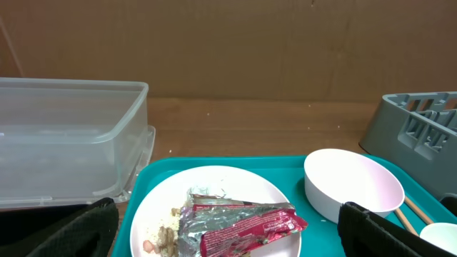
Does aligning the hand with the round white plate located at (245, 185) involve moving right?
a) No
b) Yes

b

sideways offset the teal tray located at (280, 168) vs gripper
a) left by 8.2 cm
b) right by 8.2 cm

b

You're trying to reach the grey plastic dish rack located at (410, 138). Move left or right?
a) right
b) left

a

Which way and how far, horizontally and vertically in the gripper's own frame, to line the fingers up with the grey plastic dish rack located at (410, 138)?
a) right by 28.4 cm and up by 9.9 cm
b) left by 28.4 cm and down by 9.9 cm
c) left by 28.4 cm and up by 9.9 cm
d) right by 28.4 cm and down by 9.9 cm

d

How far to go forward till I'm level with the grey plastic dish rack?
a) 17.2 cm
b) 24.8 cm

b

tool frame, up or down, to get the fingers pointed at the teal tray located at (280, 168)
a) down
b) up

a

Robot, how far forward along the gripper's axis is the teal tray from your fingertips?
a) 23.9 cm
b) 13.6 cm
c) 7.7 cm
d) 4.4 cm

a

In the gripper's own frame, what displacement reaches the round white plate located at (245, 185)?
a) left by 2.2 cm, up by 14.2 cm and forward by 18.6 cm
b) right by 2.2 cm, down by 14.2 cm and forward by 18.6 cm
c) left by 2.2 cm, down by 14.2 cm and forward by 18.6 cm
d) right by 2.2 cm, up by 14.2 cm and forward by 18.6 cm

b

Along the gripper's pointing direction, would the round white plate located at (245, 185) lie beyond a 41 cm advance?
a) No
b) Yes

a

